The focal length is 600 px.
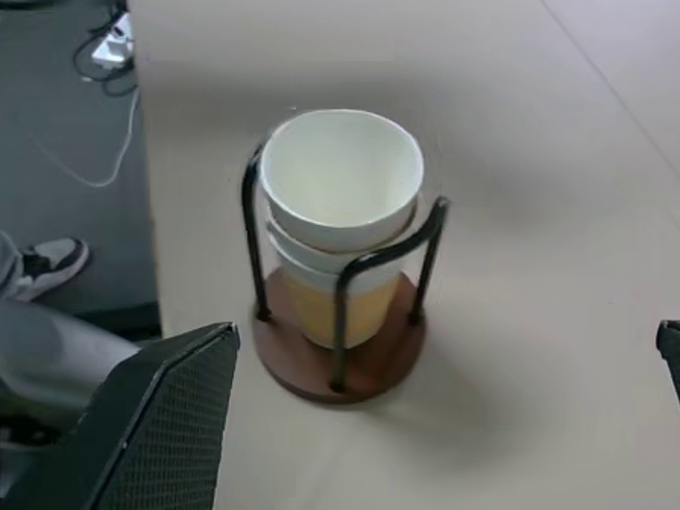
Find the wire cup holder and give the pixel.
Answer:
(343,348)

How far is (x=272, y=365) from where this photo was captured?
0.334 m

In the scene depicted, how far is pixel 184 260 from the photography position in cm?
39.2

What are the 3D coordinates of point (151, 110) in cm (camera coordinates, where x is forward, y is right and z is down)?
(47.9, -14.5, -11.2)

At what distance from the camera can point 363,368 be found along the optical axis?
334mm

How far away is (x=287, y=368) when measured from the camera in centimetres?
33.3

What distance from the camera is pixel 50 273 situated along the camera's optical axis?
1.300 meters

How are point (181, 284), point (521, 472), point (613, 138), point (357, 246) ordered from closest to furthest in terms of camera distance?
1. point (357, 246)
2. point (521, 472)
3. point (181, 284)
4. point (613, 138)

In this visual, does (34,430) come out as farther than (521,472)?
Yes

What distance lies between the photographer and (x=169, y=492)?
0.240 feet

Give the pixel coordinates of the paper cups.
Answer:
[340, 210]

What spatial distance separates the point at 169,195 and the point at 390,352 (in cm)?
19.6

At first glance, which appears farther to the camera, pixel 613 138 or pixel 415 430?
pixel 613 138

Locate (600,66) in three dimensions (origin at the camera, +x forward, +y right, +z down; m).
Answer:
(0.539, 0.241, -0.175)

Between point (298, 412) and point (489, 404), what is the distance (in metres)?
0.108

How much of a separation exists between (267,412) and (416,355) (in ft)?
0.293

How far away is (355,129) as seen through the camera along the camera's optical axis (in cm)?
26.2

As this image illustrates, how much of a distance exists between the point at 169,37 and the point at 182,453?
1.711 ft

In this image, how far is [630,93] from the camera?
51.7 centimetres
